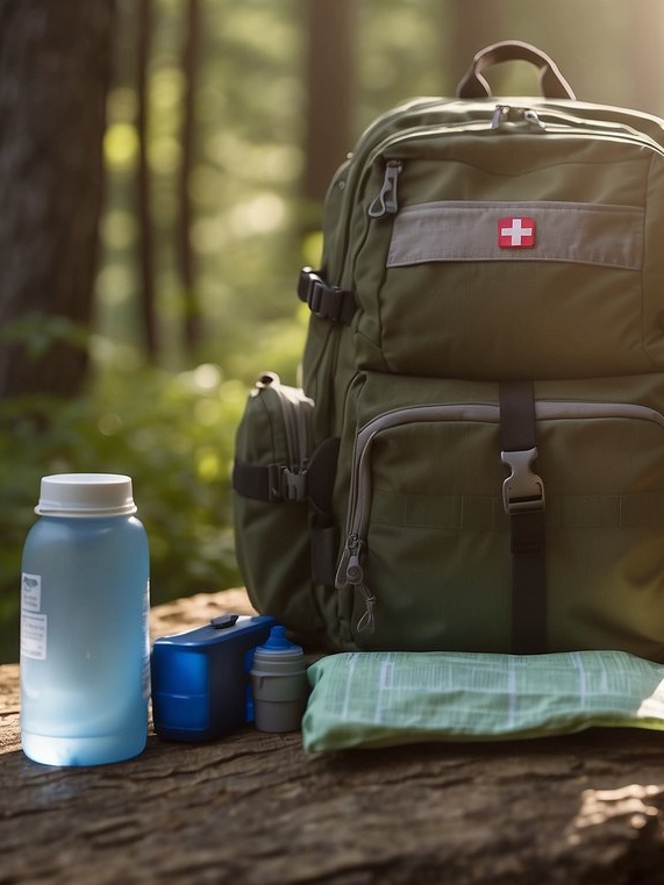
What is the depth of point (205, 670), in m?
2.066
